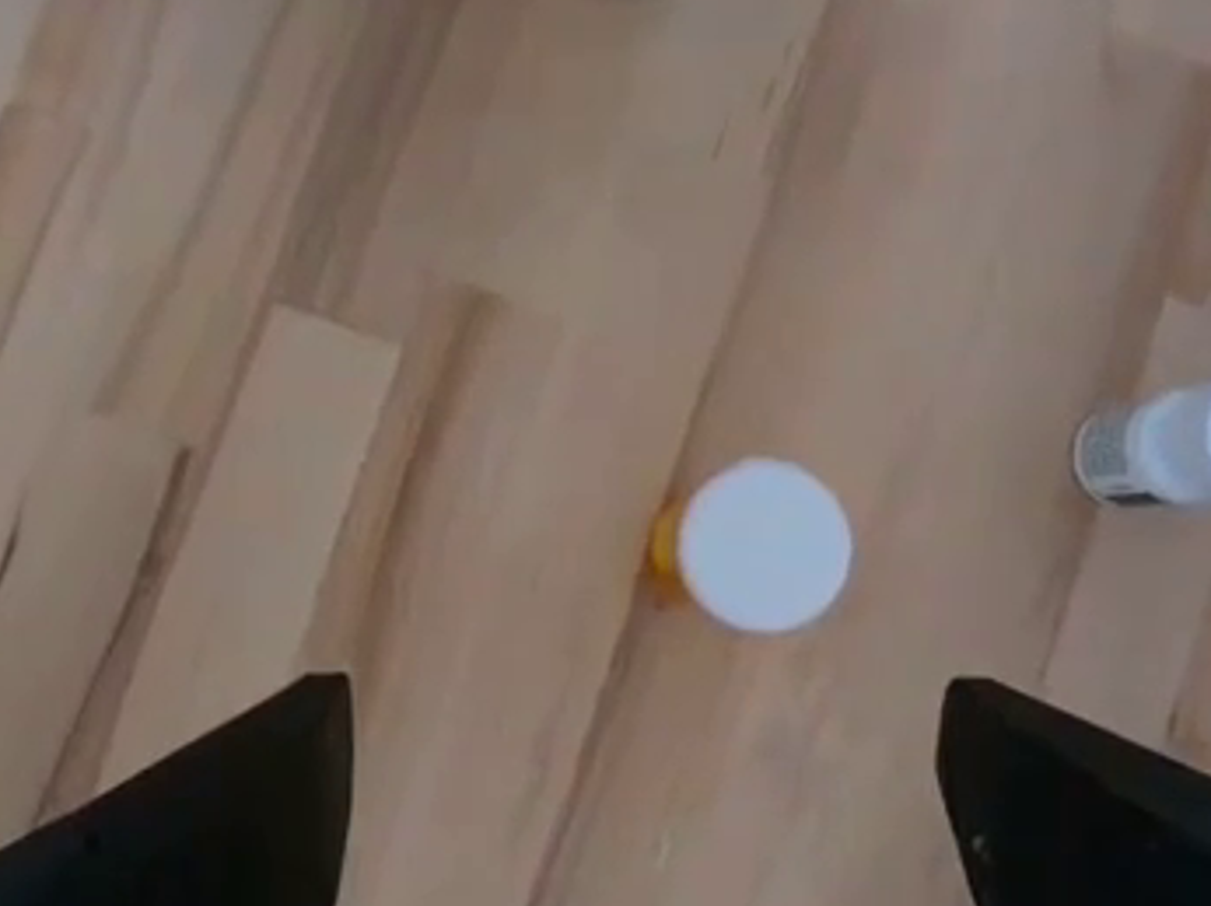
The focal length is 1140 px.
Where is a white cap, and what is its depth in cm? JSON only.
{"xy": [761, 550], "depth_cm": 29.3}
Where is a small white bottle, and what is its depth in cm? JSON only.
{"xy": [1205, 446], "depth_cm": 31.2}
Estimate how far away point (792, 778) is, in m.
0.36
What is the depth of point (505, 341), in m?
0.36
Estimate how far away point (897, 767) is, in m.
0.37
